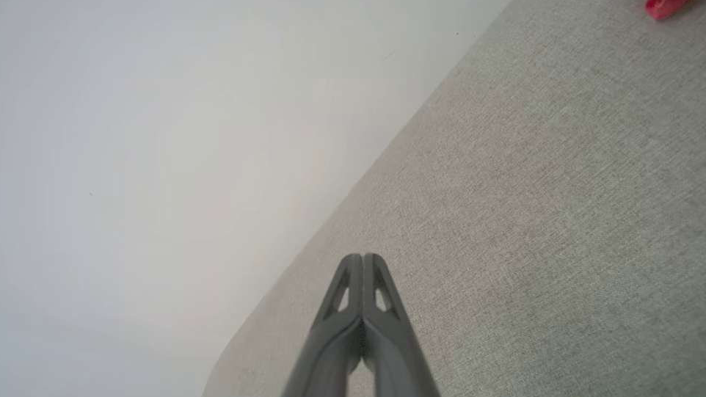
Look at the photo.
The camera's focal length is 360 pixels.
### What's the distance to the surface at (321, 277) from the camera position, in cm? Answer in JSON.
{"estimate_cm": 37.9}

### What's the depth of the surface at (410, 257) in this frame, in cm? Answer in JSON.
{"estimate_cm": 25.9}

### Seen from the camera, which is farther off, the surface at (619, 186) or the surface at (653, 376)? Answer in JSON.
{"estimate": "surface at (619, 186)"}

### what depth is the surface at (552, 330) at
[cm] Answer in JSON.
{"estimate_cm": 15.4}

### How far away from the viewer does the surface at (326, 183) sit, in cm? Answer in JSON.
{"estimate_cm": 59.4}

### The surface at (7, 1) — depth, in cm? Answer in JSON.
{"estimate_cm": 40.3}

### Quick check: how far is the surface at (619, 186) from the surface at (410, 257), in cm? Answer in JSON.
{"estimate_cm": 13.6}

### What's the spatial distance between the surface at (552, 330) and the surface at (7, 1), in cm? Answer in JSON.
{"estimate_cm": 61.3}

